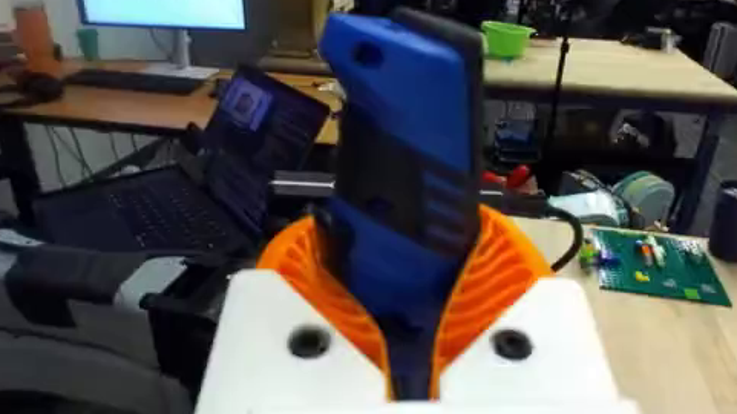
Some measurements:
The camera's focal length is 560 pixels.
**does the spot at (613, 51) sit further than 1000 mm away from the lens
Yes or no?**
yes

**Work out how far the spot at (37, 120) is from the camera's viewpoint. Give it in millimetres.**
about 1531 mm

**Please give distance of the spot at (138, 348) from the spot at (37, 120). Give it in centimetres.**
about 140.3 cm

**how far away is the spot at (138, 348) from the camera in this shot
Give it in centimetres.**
about 37.7 cm

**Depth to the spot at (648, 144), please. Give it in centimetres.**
about 244.5 cm

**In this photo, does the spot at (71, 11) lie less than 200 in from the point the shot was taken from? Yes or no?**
yes

